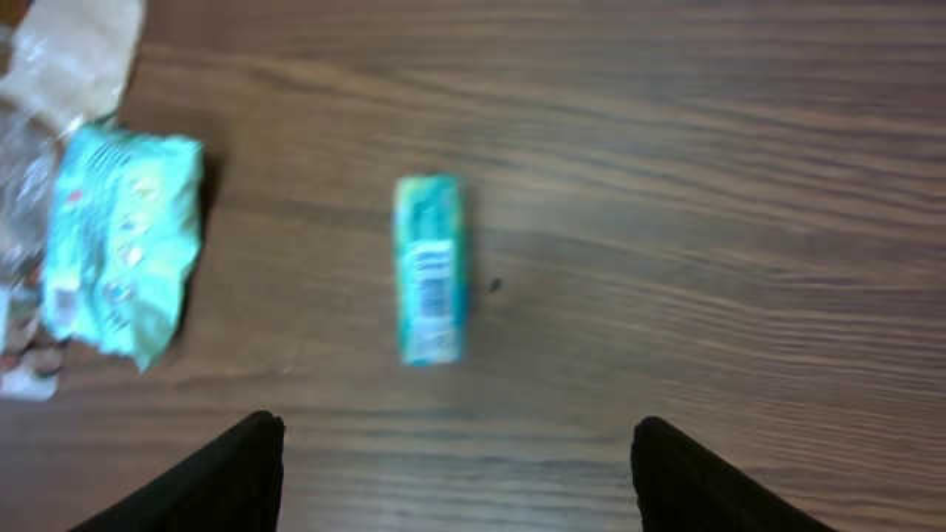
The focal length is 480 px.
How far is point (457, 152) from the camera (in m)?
0.237
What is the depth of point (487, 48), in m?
0.234
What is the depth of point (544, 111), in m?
0.231
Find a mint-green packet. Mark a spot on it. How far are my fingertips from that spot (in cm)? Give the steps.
Where the fingertips would meet: pixel (468, 439), depth ≈ 9.5 cm
Mint-green packet: pixel (123, 246), depth ≈ 23.4 cm
Forward = object depth − fingertip depth = 23.4 − 9.5 = 13.9 cm
Right of the fingertips ≈ -17.0 cm
Down from the fingertips ≈ -4.4 cm
Total distance = √(forward² + right² + down²) = √(13.9² + (-17.0)² + (-4.4)²) = 22.4 cm
